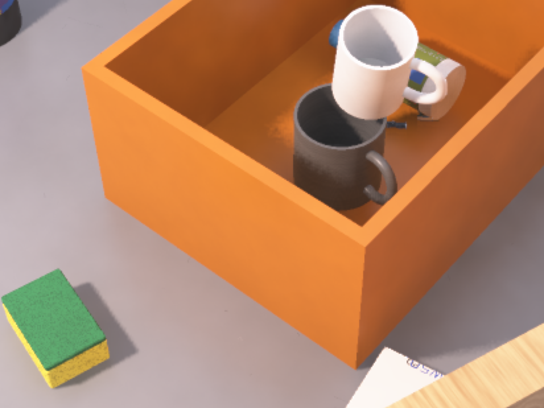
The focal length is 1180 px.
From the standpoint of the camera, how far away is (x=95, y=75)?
0.985 m

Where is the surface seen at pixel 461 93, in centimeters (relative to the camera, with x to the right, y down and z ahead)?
(19.4, -11.3, 120.3)

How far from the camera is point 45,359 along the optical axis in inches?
38.08

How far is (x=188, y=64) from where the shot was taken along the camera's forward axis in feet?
3.589

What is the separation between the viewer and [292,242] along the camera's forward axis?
3.064ft

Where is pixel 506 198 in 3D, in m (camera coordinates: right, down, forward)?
(0.218, -0.005, 1.097)

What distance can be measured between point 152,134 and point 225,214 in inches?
3.55

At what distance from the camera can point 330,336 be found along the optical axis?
38.91 inches

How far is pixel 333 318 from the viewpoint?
967 mm

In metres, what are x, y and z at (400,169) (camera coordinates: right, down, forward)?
(0.124, -0.033, 1.137)

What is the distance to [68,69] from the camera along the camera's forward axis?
48.66 inches

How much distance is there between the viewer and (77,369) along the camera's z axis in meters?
0.988

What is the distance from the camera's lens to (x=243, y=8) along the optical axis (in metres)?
1.121
